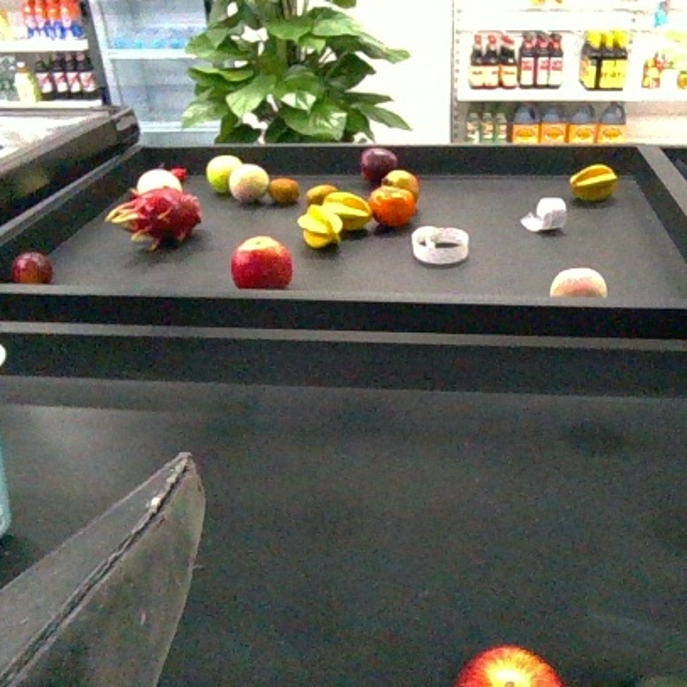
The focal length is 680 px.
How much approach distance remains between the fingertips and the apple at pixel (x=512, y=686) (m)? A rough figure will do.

0.18 m.

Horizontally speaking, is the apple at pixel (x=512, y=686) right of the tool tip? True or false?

True.

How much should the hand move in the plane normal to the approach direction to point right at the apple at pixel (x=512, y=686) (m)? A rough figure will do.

0.06 m to the right, 0.36 m down.

